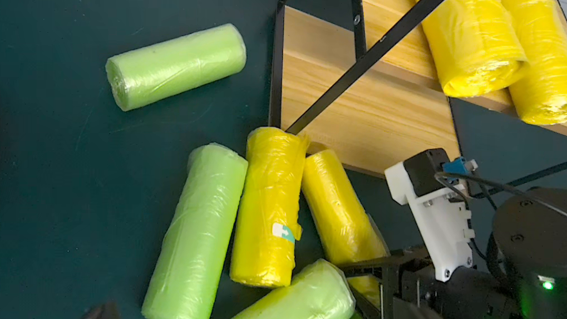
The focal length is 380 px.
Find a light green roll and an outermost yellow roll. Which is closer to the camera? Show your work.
Light green roll: at (154, 71), depth ≈ 35.0 cm
Outermost yellow roll: at (552, 94), depth ≈ 26.8 cm
Compare the depths: 26.8 < 35.0
Closer: outermost yellow roll
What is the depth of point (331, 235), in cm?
34.9
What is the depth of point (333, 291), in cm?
31.3
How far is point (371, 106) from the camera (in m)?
0.484
